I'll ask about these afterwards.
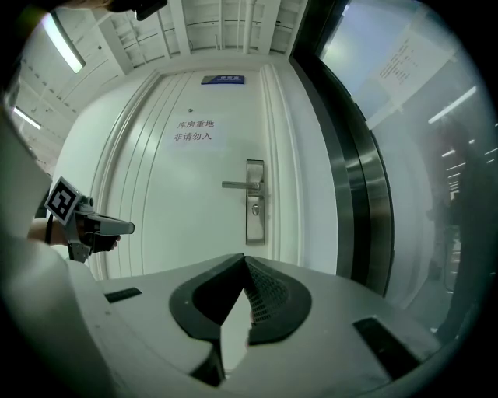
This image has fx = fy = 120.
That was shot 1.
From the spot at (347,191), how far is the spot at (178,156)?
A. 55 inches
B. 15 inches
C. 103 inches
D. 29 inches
D. 29 inches
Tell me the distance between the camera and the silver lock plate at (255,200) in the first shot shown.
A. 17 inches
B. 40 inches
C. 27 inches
A. 17 inches
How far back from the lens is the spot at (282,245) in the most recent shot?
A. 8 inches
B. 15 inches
B. 15 inches
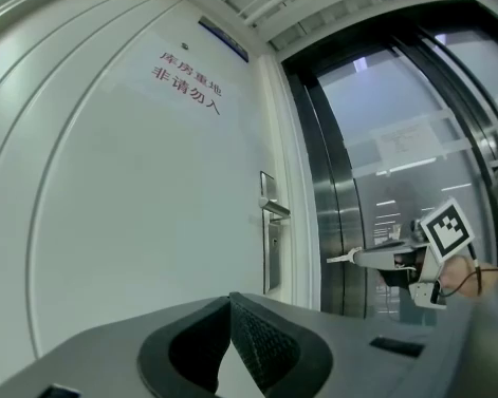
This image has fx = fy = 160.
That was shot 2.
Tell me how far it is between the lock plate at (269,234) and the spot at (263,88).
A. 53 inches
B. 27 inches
B. 27 inches
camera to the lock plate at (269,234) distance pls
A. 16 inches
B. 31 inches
A. 16 inches
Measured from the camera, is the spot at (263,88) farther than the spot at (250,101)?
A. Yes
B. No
A. Yes
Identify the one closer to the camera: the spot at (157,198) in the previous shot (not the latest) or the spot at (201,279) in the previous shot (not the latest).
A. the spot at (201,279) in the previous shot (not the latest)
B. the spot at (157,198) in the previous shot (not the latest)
A. the spot at (201,279) in the previous shot (not the latest)
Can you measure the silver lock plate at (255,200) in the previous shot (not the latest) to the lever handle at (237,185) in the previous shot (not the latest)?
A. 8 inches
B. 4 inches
B. 4 inches
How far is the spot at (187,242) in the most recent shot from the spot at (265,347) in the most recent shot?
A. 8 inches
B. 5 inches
A. 8 inches
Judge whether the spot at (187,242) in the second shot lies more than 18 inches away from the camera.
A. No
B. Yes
A. No
